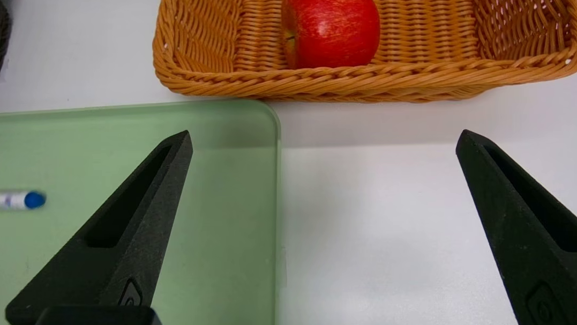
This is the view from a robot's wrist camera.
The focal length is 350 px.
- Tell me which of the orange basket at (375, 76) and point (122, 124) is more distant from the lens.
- Point (122, 124)
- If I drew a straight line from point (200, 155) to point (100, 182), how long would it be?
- 3.7 inches
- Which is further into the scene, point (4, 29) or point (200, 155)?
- Point (4, 29)
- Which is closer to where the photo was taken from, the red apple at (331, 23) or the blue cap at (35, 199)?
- The red apple
